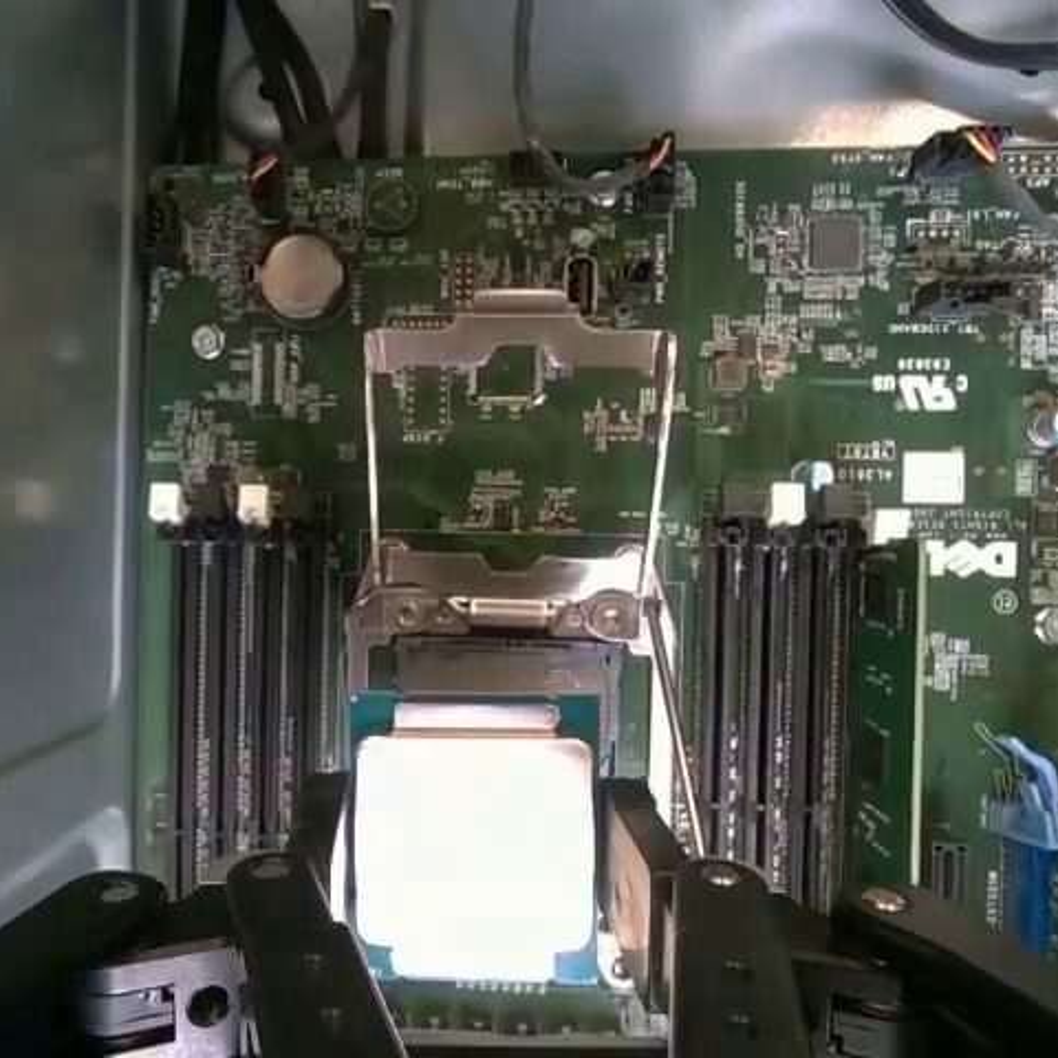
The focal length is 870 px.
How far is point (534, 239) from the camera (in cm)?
20.4
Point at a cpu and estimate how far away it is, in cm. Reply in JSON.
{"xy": [472, 821], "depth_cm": 15.3}
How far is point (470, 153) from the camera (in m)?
0.220
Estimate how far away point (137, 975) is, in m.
0.093
